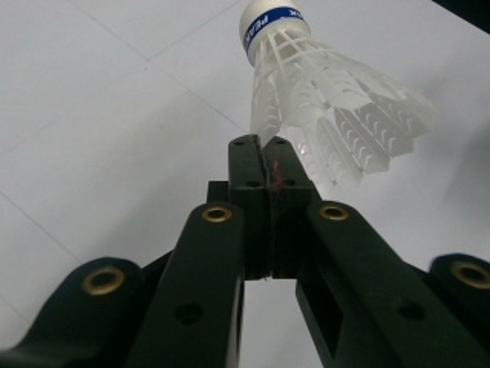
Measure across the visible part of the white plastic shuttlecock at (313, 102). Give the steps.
Actual size ≈ 6.6 cm
Endpoints: (247, 53), (389, 157)
Size in the image = √((389 − 247)² + (157 − 53)²) = 176 px
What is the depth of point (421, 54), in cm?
29.6
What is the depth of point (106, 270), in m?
0.063
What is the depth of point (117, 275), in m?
0.062
